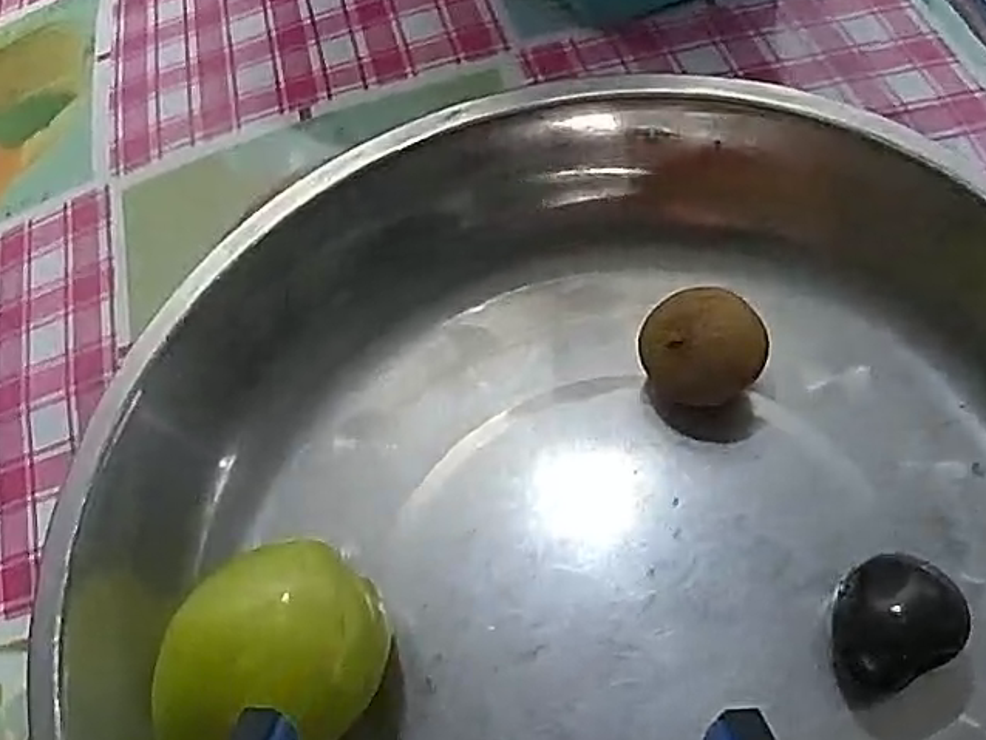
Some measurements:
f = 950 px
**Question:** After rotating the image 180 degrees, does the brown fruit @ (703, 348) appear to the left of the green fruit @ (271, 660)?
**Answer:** yes

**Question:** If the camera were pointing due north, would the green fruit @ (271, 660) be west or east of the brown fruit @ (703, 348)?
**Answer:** west

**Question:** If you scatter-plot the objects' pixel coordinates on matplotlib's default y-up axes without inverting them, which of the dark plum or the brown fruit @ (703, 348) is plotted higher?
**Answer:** the dark plum

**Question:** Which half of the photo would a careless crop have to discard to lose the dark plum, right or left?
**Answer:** right

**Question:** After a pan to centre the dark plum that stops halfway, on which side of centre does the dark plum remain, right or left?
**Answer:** right

